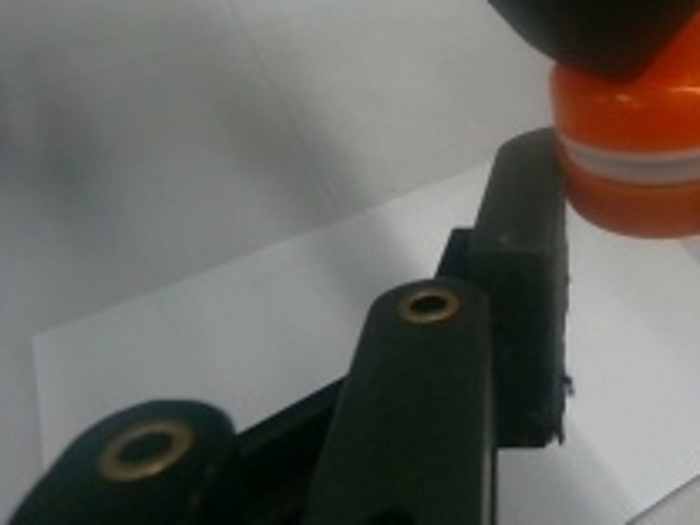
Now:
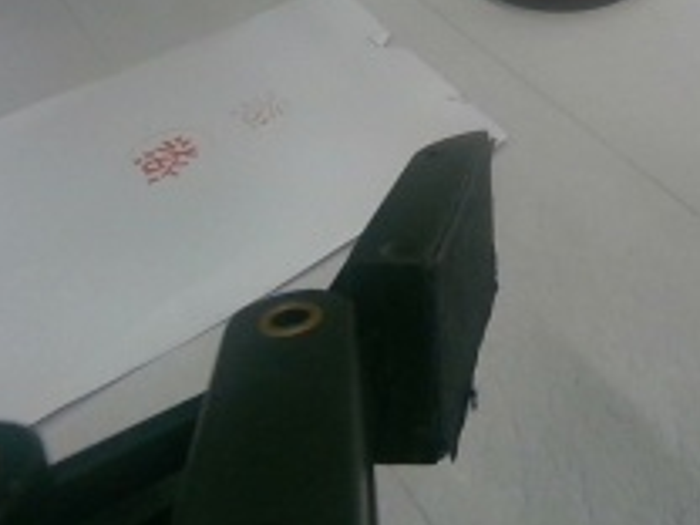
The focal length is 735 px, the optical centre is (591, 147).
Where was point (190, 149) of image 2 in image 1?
hidden
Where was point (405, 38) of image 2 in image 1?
hidden
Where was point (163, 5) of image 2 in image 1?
[390, 131]
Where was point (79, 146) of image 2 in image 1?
[308, 316]
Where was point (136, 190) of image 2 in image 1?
hidden
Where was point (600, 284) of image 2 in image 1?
out of view
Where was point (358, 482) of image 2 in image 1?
on the gripper
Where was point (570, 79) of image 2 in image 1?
out of view
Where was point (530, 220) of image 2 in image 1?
out of view
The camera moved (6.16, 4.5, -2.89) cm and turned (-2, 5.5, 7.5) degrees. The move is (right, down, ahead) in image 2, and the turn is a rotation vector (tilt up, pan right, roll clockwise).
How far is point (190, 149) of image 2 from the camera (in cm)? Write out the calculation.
In image 1: hidden, so can't triangulate
Depth by eye ≈ 19.9 cm
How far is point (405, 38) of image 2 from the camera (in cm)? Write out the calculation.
In image 1: hidden, so can't triangulate
Depth by eye ≈ 23.4 cm
